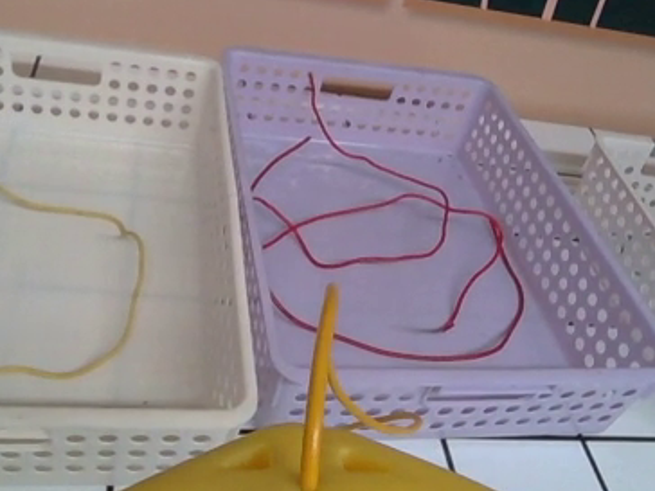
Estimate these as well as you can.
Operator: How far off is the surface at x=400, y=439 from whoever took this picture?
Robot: Around 17.5 inches
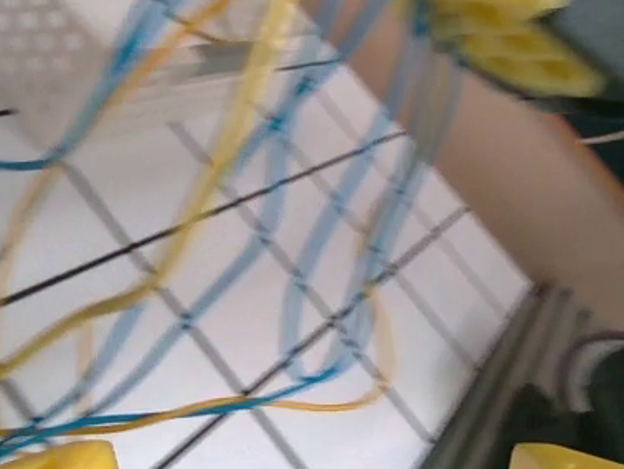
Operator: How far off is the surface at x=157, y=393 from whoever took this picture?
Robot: Around 12.1 inches
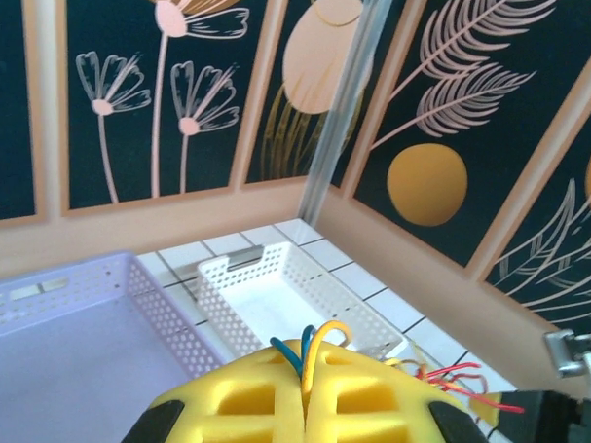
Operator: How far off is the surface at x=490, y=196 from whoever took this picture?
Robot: Around 28.8 inches
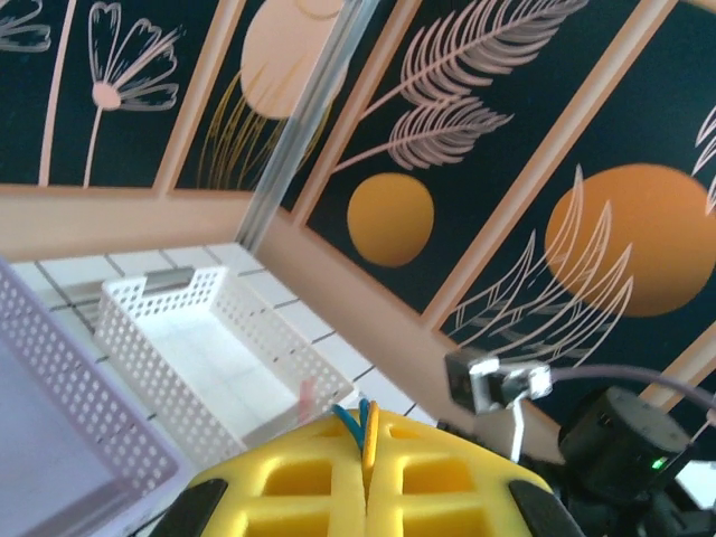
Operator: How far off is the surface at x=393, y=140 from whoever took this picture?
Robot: Around 32.2 inches
